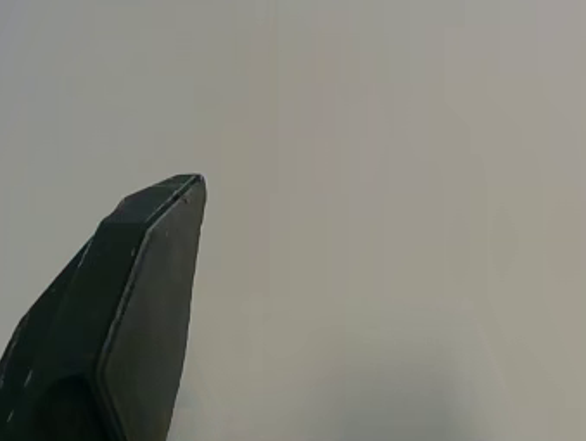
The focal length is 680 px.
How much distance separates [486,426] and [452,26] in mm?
166

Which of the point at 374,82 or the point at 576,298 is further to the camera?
the point at 374,82

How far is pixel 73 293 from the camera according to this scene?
0.298 feet

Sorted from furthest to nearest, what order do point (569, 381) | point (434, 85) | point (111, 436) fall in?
point (434, 85) > point (569, 381) > point (111, 436)

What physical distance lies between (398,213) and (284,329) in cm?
5.3

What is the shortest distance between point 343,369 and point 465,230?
59mm

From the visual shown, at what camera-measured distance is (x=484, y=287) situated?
199mm

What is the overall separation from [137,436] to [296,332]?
0.12 metres

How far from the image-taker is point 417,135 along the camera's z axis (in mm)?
241

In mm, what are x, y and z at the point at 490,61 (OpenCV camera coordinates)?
(77, -62, 256)

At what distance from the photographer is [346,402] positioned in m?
0.19

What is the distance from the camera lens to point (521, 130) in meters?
0.23

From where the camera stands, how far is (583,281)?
7.62 inches

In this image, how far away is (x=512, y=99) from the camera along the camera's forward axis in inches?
9.54

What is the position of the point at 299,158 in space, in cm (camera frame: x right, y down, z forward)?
(0.3, -2.3, 24.6)

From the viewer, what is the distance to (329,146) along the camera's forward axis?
0.809ft

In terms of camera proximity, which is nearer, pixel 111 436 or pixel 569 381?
pixel 111 436

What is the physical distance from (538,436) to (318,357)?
0.205 feet

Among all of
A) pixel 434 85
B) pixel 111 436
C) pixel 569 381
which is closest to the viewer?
pixel 111 436

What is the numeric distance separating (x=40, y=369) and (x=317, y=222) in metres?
0.15

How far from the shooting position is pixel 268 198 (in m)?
0.24

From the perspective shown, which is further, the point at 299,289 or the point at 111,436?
the point at 299,289

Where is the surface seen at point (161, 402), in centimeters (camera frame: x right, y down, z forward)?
(-1.8, 2.6, 10.1)
